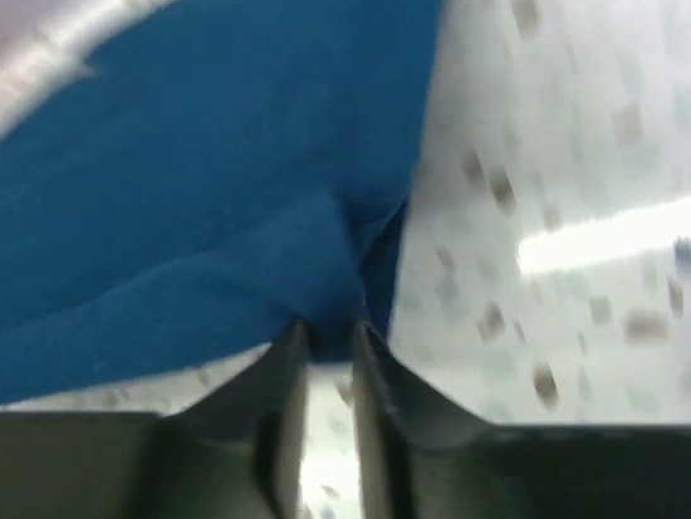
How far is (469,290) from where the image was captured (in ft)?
1.010

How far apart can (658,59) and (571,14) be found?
56mm

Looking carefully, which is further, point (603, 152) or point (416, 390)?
point (603, 152)

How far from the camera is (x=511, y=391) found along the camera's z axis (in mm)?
293

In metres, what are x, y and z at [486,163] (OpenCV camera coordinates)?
(0.087, -0.059, 0.308)

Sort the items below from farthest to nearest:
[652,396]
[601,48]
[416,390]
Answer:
[601,48], [652,396], [416,390]

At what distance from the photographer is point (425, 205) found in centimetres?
32.4

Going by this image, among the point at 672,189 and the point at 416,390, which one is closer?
the point at 416,390

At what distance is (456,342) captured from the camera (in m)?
0.309

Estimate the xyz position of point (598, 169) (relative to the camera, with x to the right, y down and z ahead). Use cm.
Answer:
(14.2, -5.1, 28.1)

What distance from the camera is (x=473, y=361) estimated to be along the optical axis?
0.304 m

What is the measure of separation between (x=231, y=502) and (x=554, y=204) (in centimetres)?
27.8

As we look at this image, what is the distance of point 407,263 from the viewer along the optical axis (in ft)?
1.072

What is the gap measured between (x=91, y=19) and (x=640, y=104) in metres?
0.493

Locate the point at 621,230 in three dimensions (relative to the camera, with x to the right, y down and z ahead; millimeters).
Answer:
(151, -16, 273)

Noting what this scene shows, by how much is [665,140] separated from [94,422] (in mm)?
310

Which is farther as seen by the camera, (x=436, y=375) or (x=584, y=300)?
(x=436, y=375)

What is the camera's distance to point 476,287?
30.6cm

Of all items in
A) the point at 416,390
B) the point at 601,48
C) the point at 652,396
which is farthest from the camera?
the point at 601,48

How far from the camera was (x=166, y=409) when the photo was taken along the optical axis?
0.414m

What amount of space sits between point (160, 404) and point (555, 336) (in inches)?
12.63

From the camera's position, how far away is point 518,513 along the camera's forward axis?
30mm

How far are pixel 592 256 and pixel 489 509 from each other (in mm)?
280
